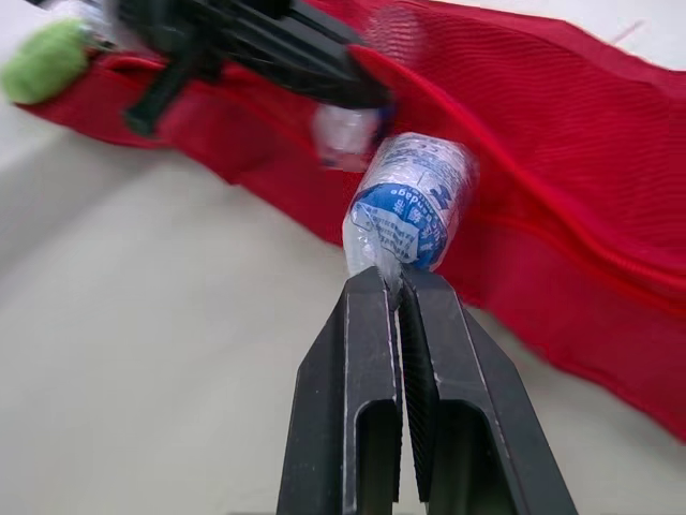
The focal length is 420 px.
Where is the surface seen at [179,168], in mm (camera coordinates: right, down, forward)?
(-87, -47, 220)

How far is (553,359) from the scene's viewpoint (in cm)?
14.1

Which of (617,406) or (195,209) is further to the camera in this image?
(195,209)

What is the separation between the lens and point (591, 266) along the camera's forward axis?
0.14 metres

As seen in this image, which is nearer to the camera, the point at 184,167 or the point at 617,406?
the point at 617,406

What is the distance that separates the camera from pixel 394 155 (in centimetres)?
13.2

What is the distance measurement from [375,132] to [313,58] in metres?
0.04

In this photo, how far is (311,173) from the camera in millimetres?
193

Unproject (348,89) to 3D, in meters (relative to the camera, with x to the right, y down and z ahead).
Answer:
(0.002, -0.069, 0.171)

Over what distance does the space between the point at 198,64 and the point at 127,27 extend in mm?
31

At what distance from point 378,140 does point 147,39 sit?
0.11 metres

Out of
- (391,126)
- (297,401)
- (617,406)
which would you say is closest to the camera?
(297,401)

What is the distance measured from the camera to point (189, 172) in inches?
8.55

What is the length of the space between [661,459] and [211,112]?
229 mm

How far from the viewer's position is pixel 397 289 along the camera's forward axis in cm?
9.7

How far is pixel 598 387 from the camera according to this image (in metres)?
0.14

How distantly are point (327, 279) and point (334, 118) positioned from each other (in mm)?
70

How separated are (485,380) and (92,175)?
239mm

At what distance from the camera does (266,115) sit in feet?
0.66

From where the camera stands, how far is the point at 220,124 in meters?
0.21

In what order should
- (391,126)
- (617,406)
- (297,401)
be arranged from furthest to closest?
(391,126) > (617,406) > (297,401)

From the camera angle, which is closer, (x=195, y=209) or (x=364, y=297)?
(x=364, y=297)

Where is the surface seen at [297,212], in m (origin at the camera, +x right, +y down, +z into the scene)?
(-0.022, -0.021, 0.191)
